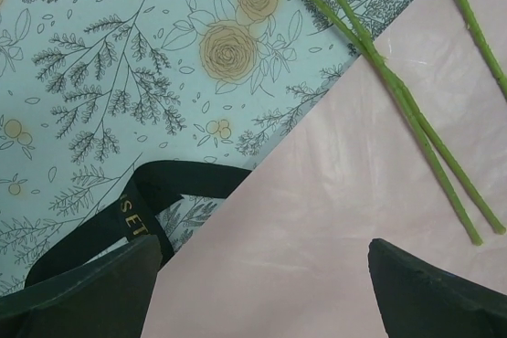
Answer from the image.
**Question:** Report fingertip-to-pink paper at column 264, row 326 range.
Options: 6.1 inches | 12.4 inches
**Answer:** 6.1 inches

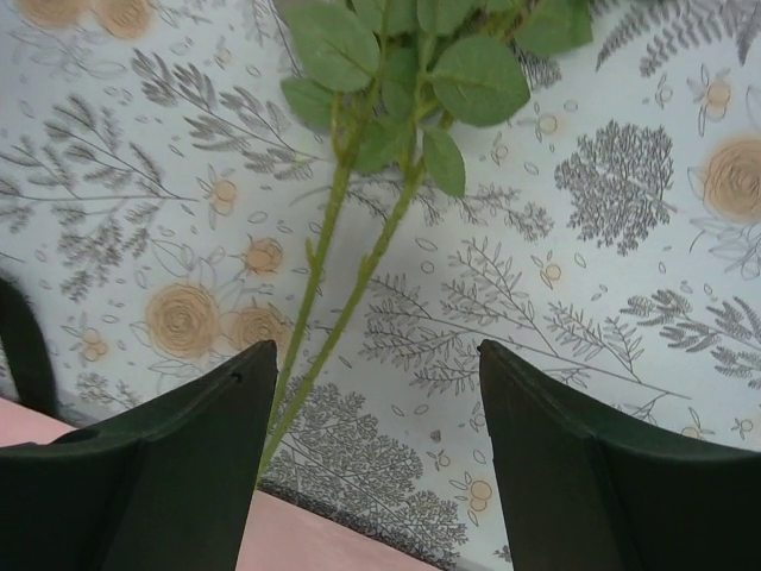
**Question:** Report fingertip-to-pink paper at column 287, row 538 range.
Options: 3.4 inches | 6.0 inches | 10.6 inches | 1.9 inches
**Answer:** 6.0 inches

